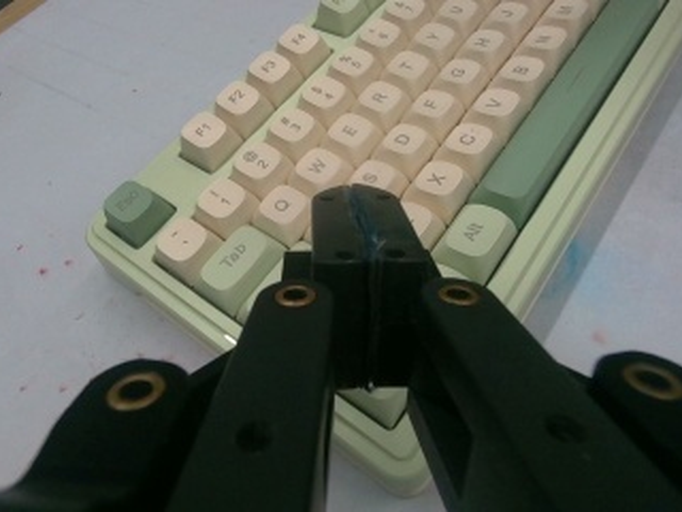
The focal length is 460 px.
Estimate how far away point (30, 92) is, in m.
0.287
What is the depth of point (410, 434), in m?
0.115
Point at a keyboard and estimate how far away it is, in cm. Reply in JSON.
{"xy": [465, 103], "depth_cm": 16.4}
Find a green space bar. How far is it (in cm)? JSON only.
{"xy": [523, 173], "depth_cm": 14.2}
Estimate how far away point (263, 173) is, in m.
0.156
